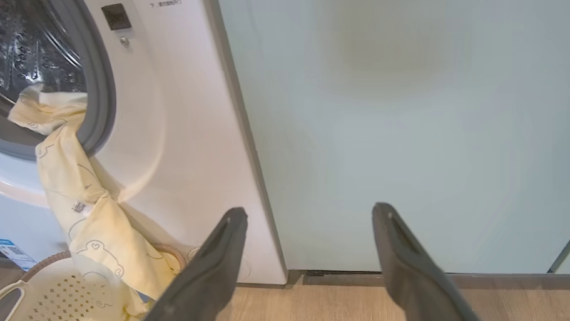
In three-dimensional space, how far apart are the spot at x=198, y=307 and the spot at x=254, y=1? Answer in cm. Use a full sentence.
The vector from the spot at x=198, y=307 to the spot at x=254, y=1 has a length of 25.5 cm.

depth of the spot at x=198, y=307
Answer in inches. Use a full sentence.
The distance between the lens and the spot at x=198, y=307 is 2.8 in.

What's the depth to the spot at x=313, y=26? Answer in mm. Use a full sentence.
Along the camera's viewing axis, the spot at x=313, y=26 is 268 mm out.

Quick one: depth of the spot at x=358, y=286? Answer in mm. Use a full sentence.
The range from the camera to the spot at x=358, y=286 is 555 mm.

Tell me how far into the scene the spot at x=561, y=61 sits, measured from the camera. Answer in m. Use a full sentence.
The spot at x=561, y=61 has a depth from the camera of 0.251 m.

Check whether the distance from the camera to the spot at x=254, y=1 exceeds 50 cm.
No

